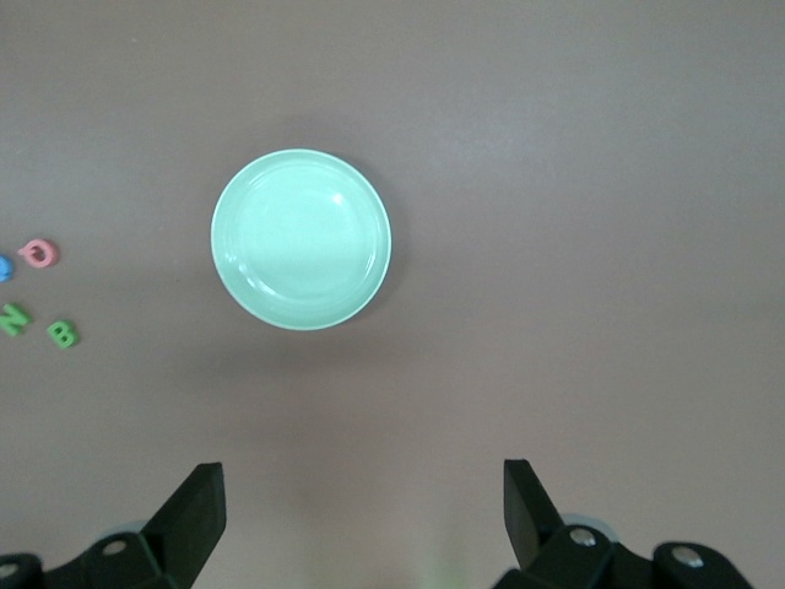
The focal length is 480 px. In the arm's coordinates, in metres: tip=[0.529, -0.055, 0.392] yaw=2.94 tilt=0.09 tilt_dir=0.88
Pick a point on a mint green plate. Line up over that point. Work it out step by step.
Mint green plate: at (301, 226)
Where the gripper would land: (397, 281)
Gap right in the picture ≈ -0.107 m
Gap up in the picture ≈ 0.065 m
Picture right, in the arm's axes = (cos(yaw), sin(yaw)) = (cos(2.94), sin(2.94)) = (-0.980, 0.200)
Picture up, in the arm's axes = (-sin(yaw), cos(yaw)) = (-0.200, -0.980)
Move = gap right * picture right + gap up * picture up = -0.107 * (-0.980, 0.200) + 0.065 * (-0.200, -0.980) = (0.092, -0.085) m
Goal = tip + move = (0.529, -0.055) + (0.092, -0.085) = (0.621, -0.140) m
Distance to move = sqrt(0.092^2 + (-0.085)^2) = 0.125 m
Lined up before moving (within 0.02 m)? 0.125 >= 0.02, so no
